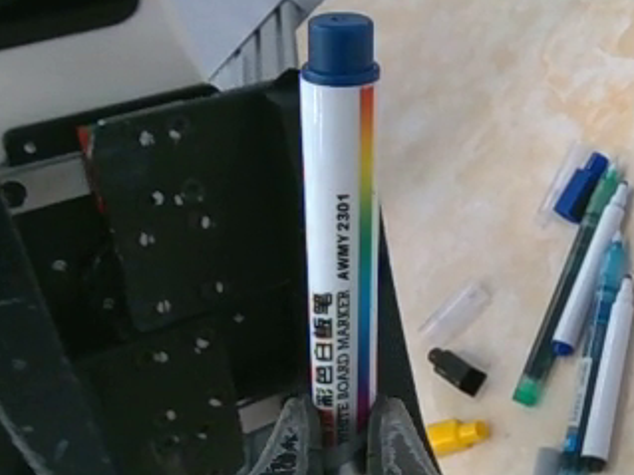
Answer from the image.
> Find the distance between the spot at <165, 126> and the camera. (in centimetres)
Maybe 18.5 centimetres.
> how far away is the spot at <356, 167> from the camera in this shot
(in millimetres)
118 millimetres or so.
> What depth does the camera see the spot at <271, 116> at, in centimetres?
Its depth is about 19.4 centimetres.
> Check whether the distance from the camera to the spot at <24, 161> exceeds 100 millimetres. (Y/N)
Y
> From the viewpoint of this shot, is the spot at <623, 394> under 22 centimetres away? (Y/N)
N
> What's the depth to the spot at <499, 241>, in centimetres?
The spot at <499, 241> sits about 43.9 centimetres away.
